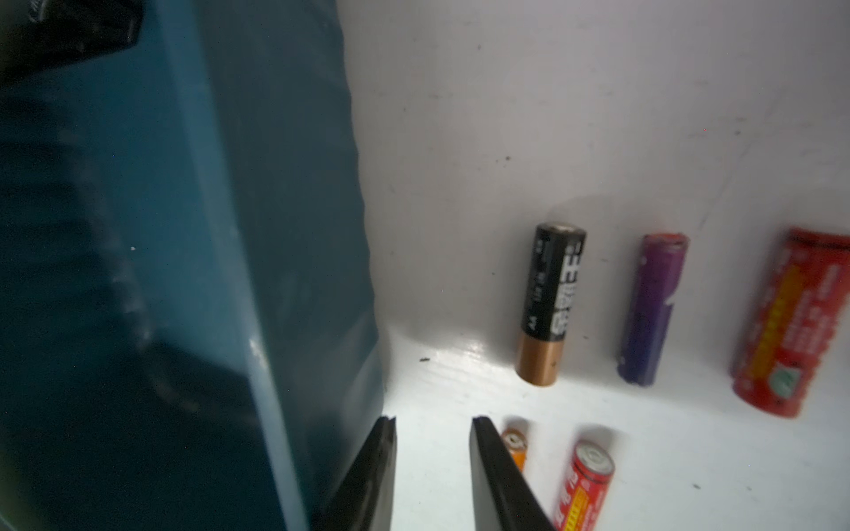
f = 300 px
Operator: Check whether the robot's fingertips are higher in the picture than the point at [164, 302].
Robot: no
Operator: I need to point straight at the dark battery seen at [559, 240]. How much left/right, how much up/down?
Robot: right by 4 centimeters; up by 6 centimeters
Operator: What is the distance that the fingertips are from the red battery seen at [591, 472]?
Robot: 6 centimeters
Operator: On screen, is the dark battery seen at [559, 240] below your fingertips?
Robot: no
